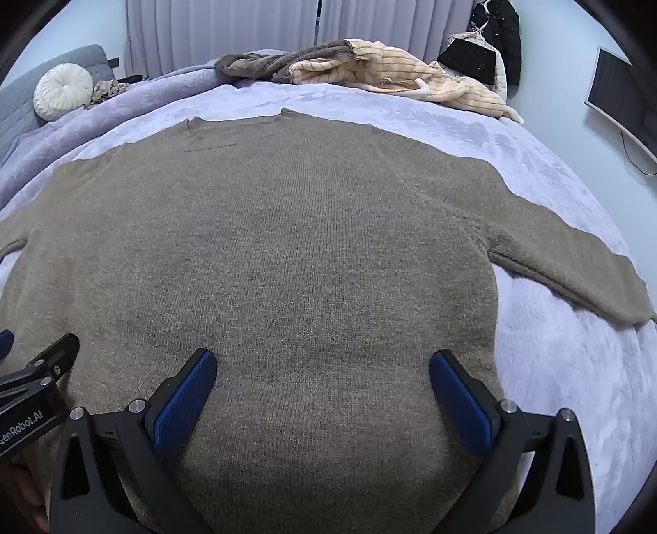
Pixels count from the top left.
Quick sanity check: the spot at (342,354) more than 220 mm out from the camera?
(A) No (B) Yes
A

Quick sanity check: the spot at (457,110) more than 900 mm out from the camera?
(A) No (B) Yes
A

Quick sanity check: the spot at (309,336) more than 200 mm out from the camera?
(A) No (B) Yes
A

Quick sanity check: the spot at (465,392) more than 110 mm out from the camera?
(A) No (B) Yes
A

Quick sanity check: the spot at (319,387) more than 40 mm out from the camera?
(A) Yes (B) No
A

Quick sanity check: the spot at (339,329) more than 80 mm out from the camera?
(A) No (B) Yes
B

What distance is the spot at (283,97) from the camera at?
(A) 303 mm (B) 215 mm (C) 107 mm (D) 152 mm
A

